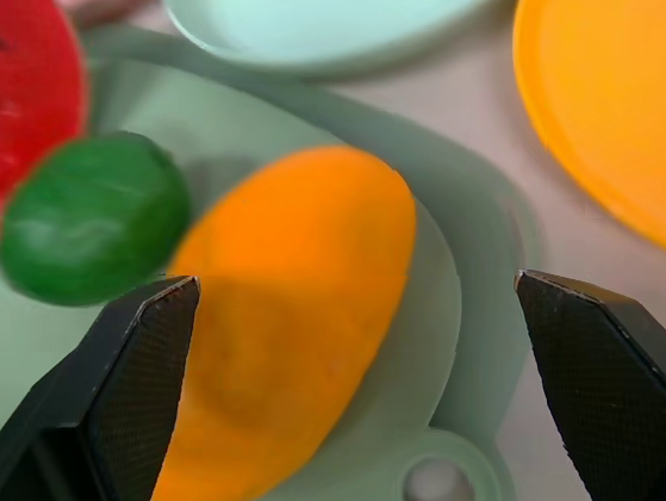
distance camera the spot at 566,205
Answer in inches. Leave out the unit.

5.7

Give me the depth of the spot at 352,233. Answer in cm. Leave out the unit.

11.2

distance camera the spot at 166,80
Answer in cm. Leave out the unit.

21.1

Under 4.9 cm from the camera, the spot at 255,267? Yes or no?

No

